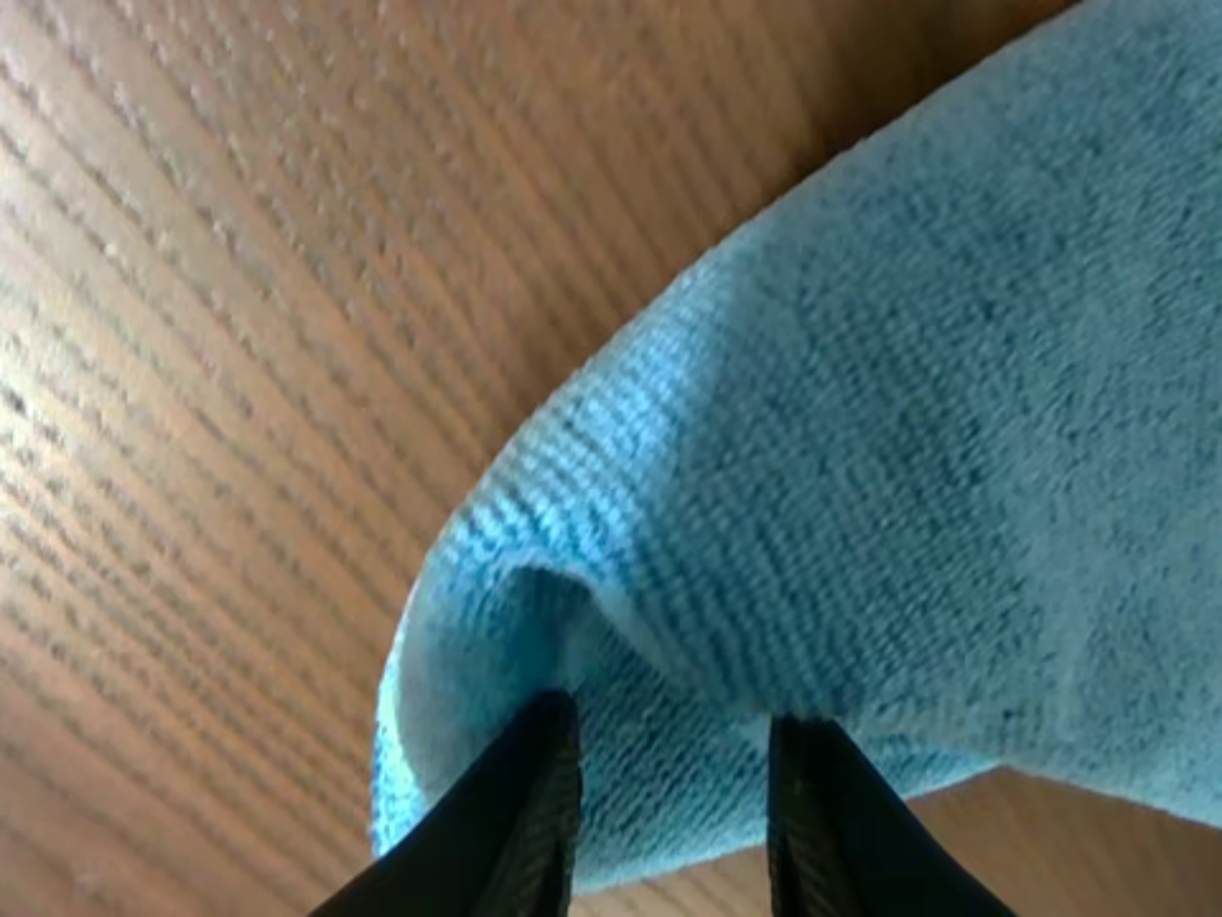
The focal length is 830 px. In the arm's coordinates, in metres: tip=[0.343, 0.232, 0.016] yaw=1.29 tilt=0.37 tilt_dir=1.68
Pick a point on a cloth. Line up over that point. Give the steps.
Cloth: at (1004, 482)
Going straight down, the gripper lands at: (664, 747)
Error right in the image ≈ 0.040 m
Error up in the image ≈ 0.029 m
Image right, in the arm's axes = (cos(yaw), sin(yaw)) = (cos(1.29), sin(1.29)) = (0.277, 0.961)
Image up, in the arm's axes = (-sin(yaw), cos(yaw)) = (-0.961, 0.277)
Move = error right · image right + error up · image up = 0.040 · (0.277, 0.961) + 0.029 · (-0.961, 0.277) = (-0.017, 0.046) m
Target = tip + move = (0.343, 0.232) + (-0.017, 0.046) = (0.326, 0.278) m
Length of the move = √((-0.017)² + 0.046²) = 0.049 m
Already lined up (within 0.02 m)? 0.049 ≥ 0.02, so no
